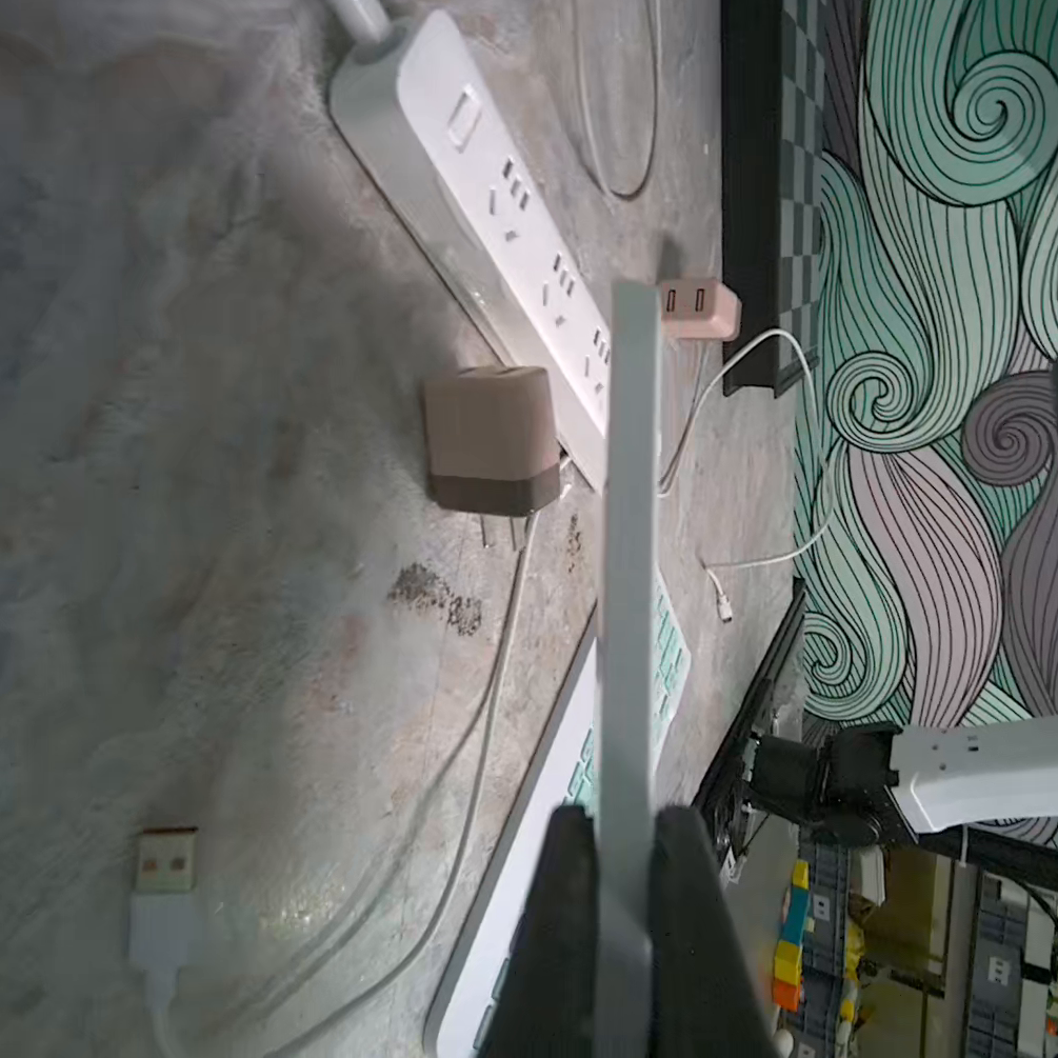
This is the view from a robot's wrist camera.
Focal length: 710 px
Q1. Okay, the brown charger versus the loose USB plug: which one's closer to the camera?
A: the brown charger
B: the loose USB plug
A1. B

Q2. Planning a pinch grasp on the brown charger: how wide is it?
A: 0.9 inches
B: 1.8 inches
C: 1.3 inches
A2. B

